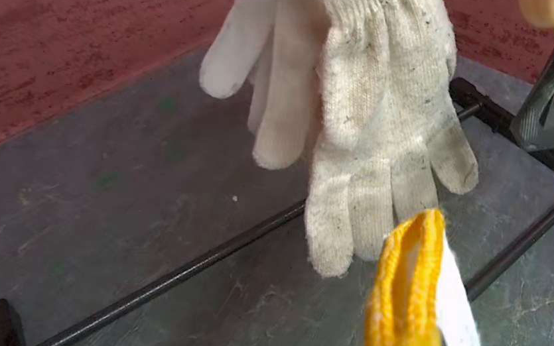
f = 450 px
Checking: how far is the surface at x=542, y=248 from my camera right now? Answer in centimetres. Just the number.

45.3

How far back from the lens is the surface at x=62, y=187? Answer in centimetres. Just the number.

59.7

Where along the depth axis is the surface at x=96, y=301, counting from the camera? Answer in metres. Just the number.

0.492

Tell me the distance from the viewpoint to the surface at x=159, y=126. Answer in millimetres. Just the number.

656

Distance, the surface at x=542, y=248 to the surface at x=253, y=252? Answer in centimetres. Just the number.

31.1

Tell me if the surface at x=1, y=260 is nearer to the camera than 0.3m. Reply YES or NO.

NO

